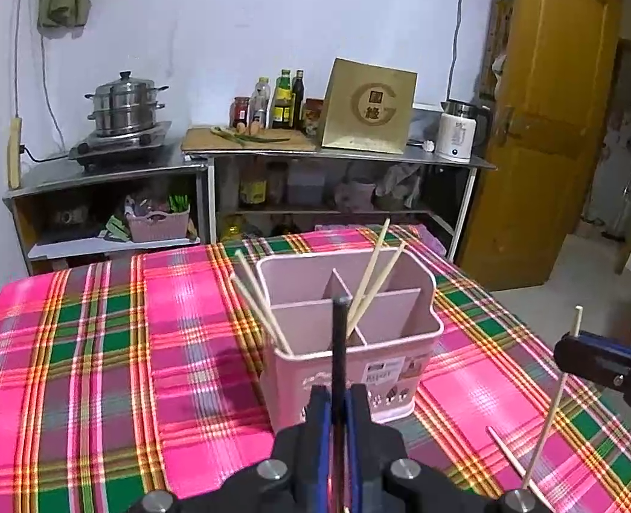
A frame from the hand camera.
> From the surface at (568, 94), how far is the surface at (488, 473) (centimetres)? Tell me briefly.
From the surface at (568, 94) to the surface at (488, 473) it is 182.9 centimetres.
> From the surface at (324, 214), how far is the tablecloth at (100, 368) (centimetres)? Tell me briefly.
From the surface at (324, 214) to the tablecloth at (100, 368) it is 135.0 centimetres.
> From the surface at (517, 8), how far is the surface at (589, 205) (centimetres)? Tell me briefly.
From the surface at (517, 8) to the surface at (589, 205) it is 268.5 centimetres.
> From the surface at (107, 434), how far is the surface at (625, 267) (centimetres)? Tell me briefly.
From the surface at (107, 434) to the surface at (625, 267) it is 350.1 centimetres.
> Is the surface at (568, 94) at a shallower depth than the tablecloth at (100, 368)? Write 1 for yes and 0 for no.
0
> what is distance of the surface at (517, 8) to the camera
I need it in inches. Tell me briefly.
In camera coordinates, the surface at (517, 8) has a depth of 43.9 inches.
